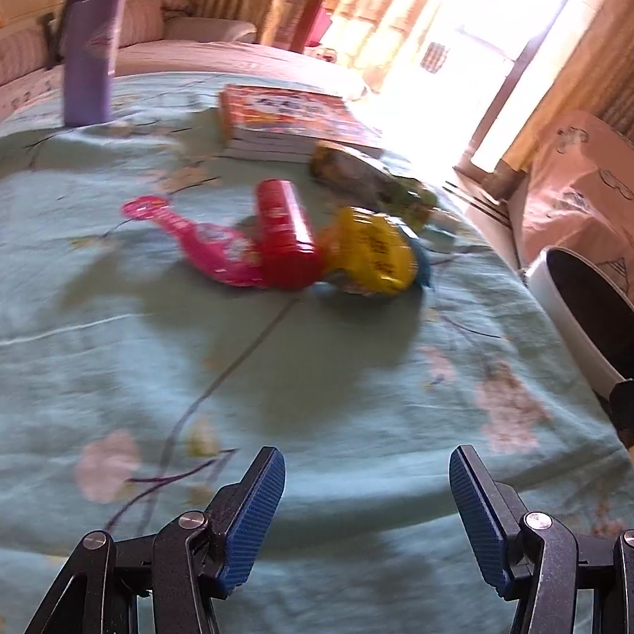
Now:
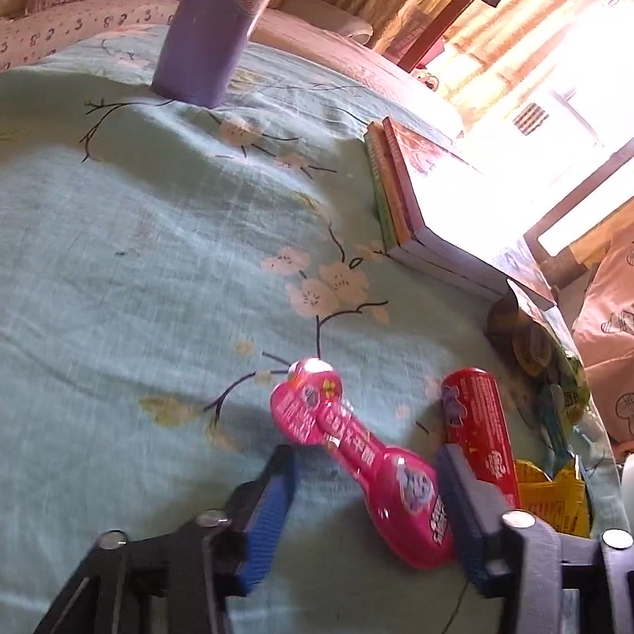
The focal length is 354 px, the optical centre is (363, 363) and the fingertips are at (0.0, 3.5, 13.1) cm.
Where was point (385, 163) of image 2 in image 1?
[224, 111]
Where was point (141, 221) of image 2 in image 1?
[68, 185]
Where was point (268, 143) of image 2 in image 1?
[141, 129]
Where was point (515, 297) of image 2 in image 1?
[324, 148]
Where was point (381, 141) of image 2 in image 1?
[222, 100]
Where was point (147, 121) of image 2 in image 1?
[63, 141]
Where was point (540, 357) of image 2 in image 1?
[353, 175]
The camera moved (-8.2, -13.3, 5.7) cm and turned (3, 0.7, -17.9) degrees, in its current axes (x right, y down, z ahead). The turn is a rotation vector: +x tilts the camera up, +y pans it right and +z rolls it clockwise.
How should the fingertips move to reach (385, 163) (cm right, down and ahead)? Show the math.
Match in image 1: (224, 111)
Lens distortion: too large to triangulate
Depth ≈ 23.8 cm
Right of the camera ≈ 1.7 cm
Down from the camera ≈ -15.1 cm
From the fingertips = (right, down, depth) - fingertips = (1.7, -15.1, 23.8) - (0.0, 3.5, 13.1) = (1.7, -18.6, 10.7) cm
Between the fingers? no
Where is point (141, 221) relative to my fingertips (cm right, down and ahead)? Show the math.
Match in image 1: (68, 185)
Lens distortion: too large to triangulate
Depth ≈ 12.9 cm
Right of the camera ≈ -10.2 cm
Down from the camera ≈ -6.5 cm
From the fingertips = (right, down, depth) - fingertips = (-10.2, -6.5, 12.9) - (0.0, 3.5, 13.1) = (-10.2, -10.0, -0.2) cm
Between the fingers? no
